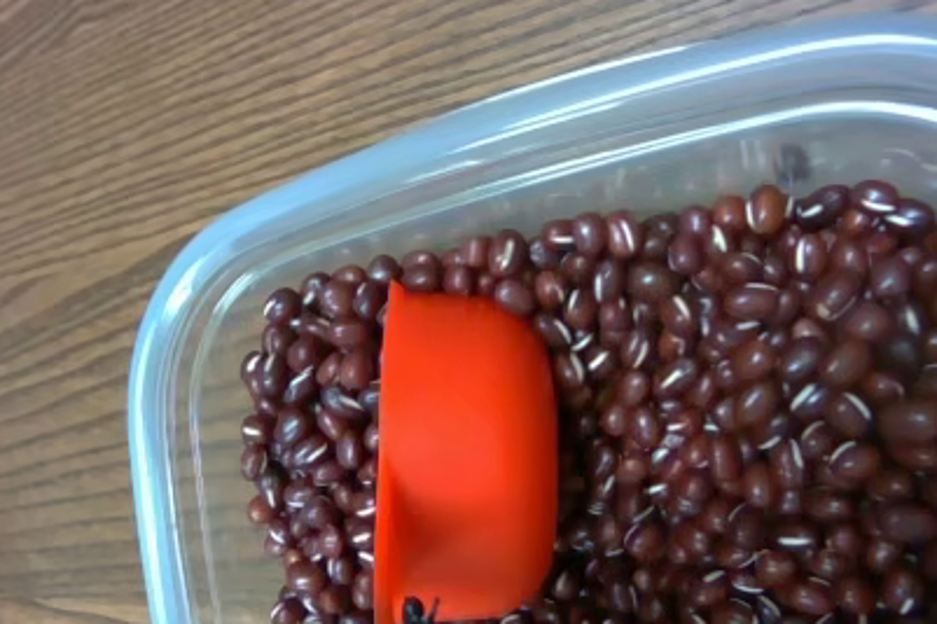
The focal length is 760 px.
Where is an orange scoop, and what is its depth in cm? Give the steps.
Pixel: (466, 459)
Endpoints: (462, 620), (472, 298)
Apparent span = √((472 − 462)² + (620 − 298)²) = 322 px
Actual span ≈ 5.7 cm
Distance = focal length × actual span / apparent span = 760 × 5.7 / 322 = 13.5 cm
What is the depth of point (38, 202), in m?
0.273
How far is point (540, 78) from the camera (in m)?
0.180
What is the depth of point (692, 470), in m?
0.129
